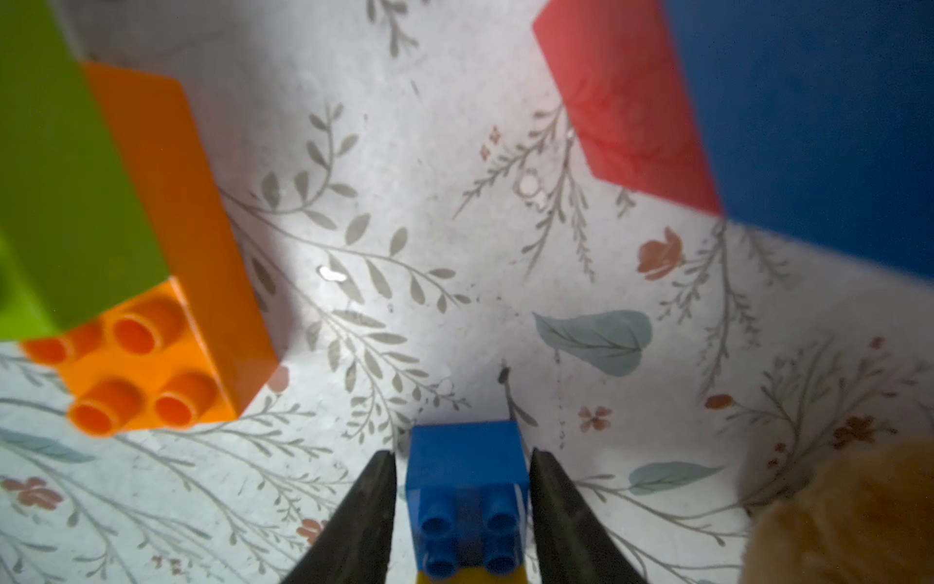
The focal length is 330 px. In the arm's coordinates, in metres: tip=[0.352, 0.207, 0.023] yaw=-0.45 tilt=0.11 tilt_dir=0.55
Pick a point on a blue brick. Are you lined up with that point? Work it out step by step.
Blue brick: at (468, 466)
Spot straight below the gripper: (465, 472)
Offset right in the picture: about 0.000 m
Offset up in the picture: about 0.011 m
Picture right, in the arm's axes = (cos(yaw), sin(yaw)) = (cos(-0.45), sin(-0.45)) = (0.900, -0.435)
Picture up, in the arm's axes = (-sin(yaw), cos(yaw)) = (0.435, 0.900)
Move = offset right * picture right + offset up * picture up = 0.000 * (0.900, -0.435) + 0.011 * (0.435, 0.900) = (0.005, 0.010) m
New position = tip + move = (0.352, 0.207) + (0.005, 0.010) = (0.357, 0.217) m
Length of the move = sqrt(0.005^2 + 0.010^2) = 0.011 m
Lined up (within 0.02 m)? 0.011 < 0.02, so yes
